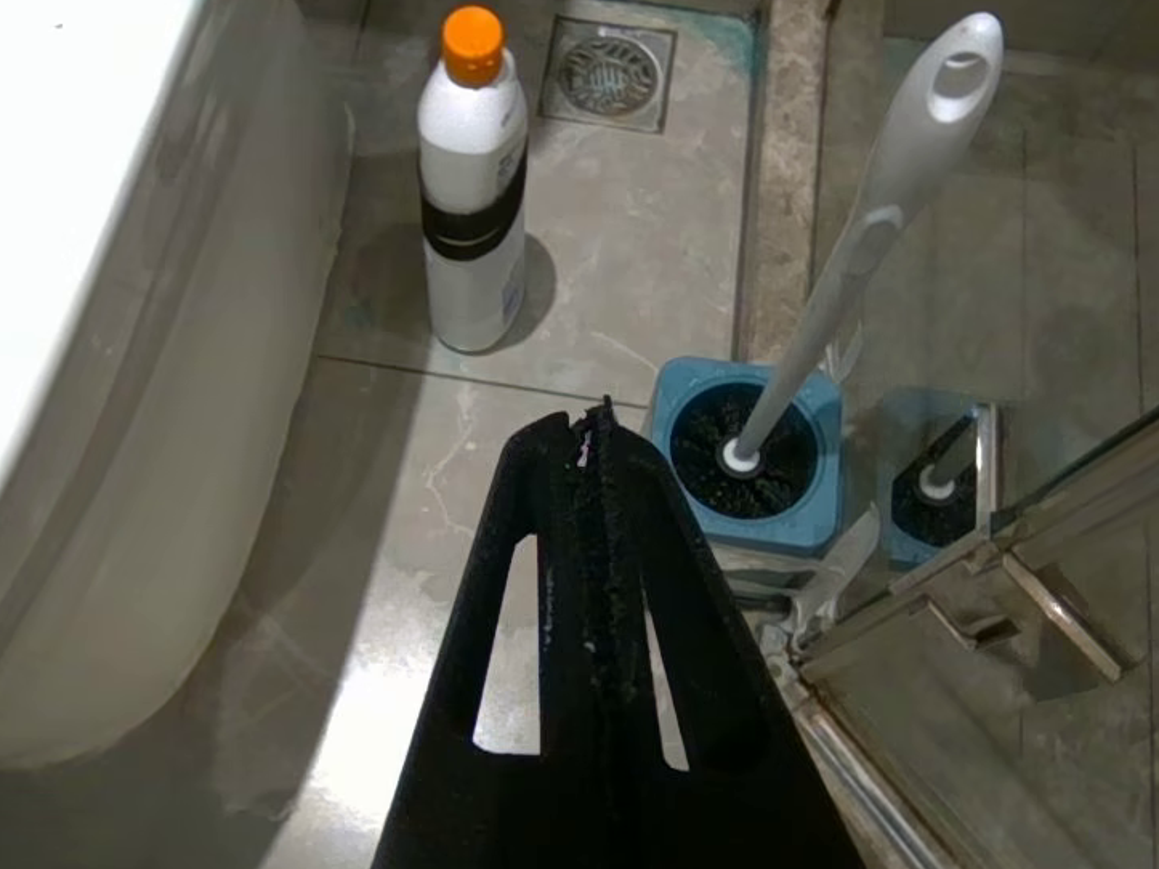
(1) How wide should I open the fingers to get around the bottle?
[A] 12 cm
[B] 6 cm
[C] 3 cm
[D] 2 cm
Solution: B
